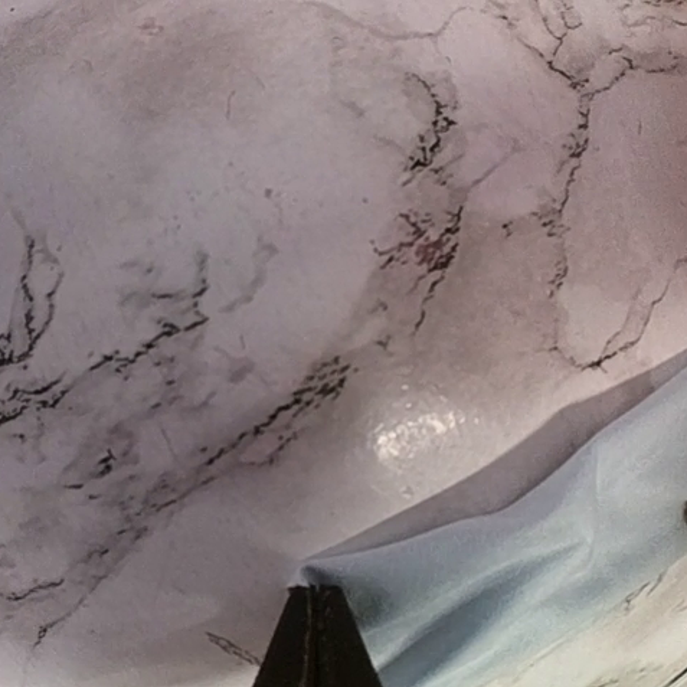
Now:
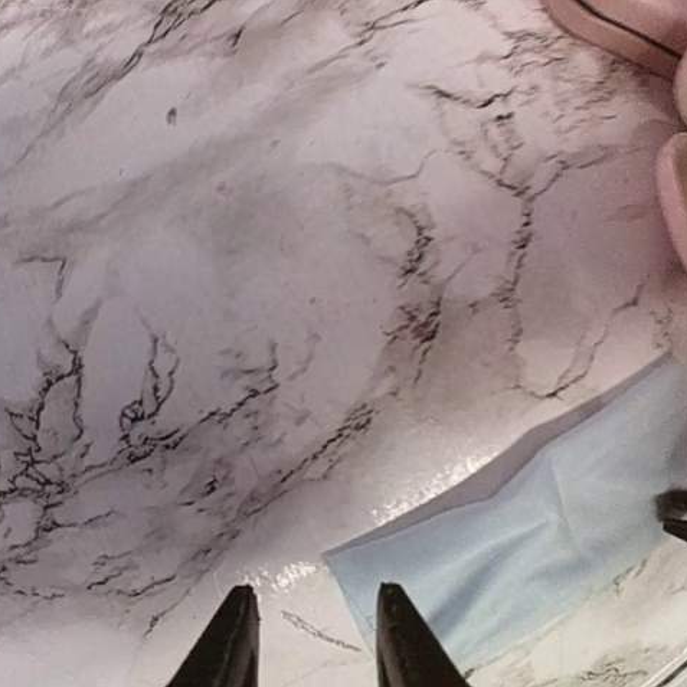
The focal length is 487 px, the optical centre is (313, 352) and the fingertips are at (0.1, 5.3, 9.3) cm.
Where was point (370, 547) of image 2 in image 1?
[335, 565]
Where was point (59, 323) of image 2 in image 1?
out of view
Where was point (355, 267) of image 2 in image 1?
[338, 148]
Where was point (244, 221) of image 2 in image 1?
[175, 71]
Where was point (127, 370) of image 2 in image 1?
out of view
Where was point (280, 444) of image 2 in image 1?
[206, 409]
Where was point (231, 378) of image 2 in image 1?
[136, 304]
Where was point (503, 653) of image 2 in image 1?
[488, 681]
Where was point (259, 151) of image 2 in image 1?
out of view
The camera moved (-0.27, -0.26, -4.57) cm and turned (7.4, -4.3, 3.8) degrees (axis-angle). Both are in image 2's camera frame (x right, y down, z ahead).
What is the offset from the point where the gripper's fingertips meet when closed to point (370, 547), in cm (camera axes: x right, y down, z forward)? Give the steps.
In image 1: (335, 565)
Lens distortion: noticeable, but triangulation still works here
Without the rotation = (335, 565) rotated by (-7.4, 4.3, -3.8) degrees = (392, 643)
Parallax in y = 643 - 547 = 96 px
Pixels from centre = 643 - 352 = 291 px
Depth = (focal length * move down - pixels from centre * move ahead) / parallax = (487 * (-0.26) - 291 * (-4.57)) / 96 = (-126.62 - (-1329.87)) / 96 = 1203.25 / 96 = 12.5 cm
Right of the camera: about 1.6 cm
Down from the camera: about 5.3 cm
From the fingertips = (right, down, depth) - fingertips = (1.6, 5.3, 12.5) - (0.1, 5.3, 9.3) = (1.5, 0.0, 3.2) cm
Between the fingers? no
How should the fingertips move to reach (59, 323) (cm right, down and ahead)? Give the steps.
In image 1: out of view, so can't triangulate
Depth: about 12.4 cm
Right of the camera: about -7.1 cm
Down from the camera: about -0.8 cm
From the fingertips = (right, down, depth) - fingertips = (-7.1, -0.8, 12.4) - (0.1, 5.3, 9.3) = (-7.2, -6.1, 3.1) cm
Between the fingers? no
